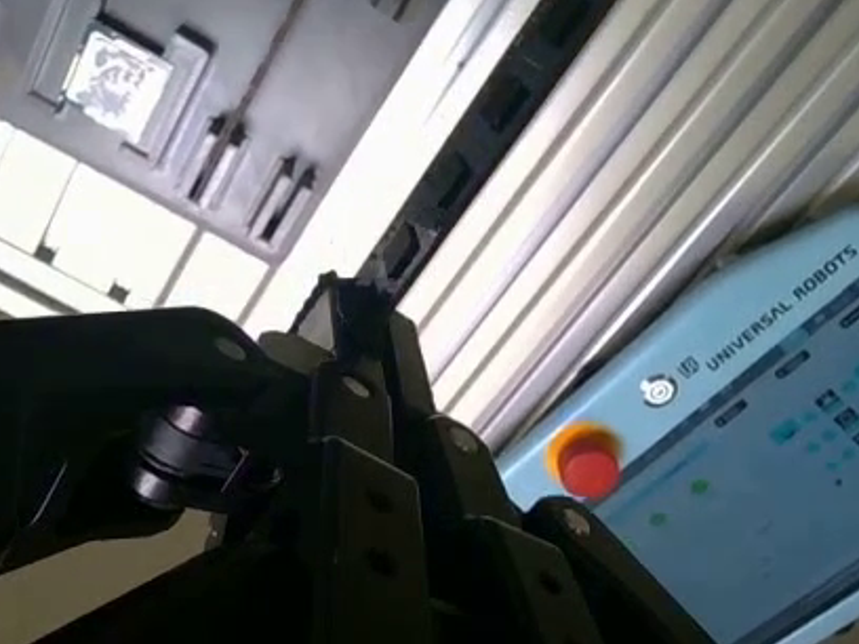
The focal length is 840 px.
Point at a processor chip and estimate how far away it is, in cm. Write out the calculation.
Position in the image: (118, 78)
Endpoints: (77, 62), (156, 105)
Size in pixels = sqrt((156 - 77)**2 + (105 - 62)**2) = 90 px
Physical size ~ 3.6 cm
Depth = focal length * physical size / size in pixels = 840 * 3.6 / 90 = 33.6 cm
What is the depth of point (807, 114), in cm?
36.7
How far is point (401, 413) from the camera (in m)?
0.131
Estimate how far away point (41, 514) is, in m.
0.091
